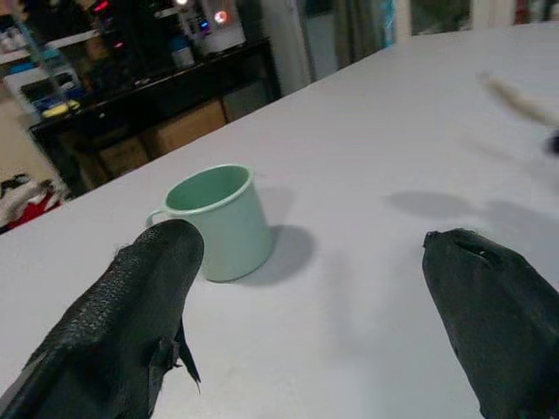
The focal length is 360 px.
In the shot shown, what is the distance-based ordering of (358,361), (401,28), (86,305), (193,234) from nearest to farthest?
(86,305)
(193,234)
(358,361)
(401,28)

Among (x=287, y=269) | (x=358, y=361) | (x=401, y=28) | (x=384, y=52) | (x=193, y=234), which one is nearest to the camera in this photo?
(x=193, y=234)

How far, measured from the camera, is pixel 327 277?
284 millimetres

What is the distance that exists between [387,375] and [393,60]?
2.440 ft

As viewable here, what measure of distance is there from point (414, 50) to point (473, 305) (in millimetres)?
857

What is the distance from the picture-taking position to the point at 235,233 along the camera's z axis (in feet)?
0.93

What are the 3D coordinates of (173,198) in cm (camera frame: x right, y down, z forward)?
(-9.6, -0.7, 31.6)

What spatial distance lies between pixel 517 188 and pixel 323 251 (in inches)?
7.02

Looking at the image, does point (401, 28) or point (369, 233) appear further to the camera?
point (401, 28)

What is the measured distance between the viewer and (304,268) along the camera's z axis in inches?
11.82

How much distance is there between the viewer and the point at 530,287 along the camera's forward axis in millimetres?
67

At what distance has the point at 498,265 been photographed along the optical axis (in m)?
0.07

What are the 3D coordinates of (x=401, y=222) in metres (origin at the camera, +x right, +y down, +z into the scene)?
(0.105, 0.013, 0.318)

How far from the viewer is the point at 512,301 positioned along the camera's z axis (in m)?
0.07

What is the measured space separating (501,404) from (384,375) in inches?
5.71

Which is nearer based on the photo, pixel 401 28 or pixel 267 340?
pixel 267 340

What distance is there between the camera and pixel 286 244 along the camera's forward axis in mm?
335

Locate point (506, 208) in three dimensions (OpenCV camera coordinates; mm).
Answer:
(185, 1, 296)

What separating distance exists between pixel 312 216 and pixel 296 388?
180mm

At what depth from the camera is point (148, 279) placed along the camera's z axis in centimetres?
6.9

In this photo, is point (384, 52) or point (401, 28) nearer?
point (384, 52)

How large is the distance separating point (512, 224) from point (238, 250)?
21.7 centimetres

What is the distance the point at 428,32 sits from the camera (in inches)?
52.33
